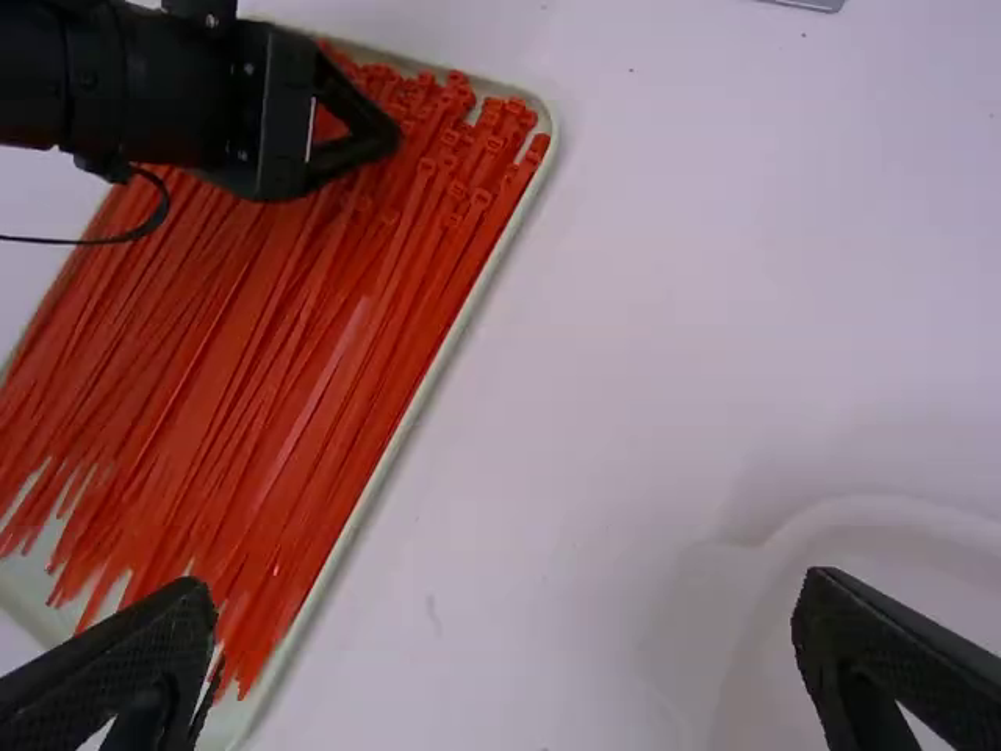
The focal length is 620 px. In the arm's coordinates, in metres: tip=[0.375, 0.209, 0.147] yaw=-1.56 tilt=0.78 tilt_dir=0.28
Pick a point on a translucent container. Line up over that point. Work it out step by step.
Translucent container: pixel (876, 524)
Where the gripper would land: (619, 580)
Error right in the picture ≈ 0.093 m
Error up in the picture ≈ 0.019 m
Picture right, in the arm's axes = (cos(yaw), sin(yaw)) = (cos(-1.56), sin(-1.56)) = (0.011, -1.000)
Picture up, in the arm's axes = (-sin(yaw), cos(yaw)) = (1.000, 0.011)
Move = error right * picture right + error up * picture up = 0.093 * (0.011, -1.000) + 0.019 * (1.000, 0.011) = (0.020, -0.093) m
New position = tip + move = (0.375, 0.209) + (0.020, -0.093) = (0.395, 0.116) m
Length of the move = sqrt(0.020^2 + (-0.093)^2) = 0.095 m
Lined up already (within 0.02 m)? 0.095 >= 0.02, so no
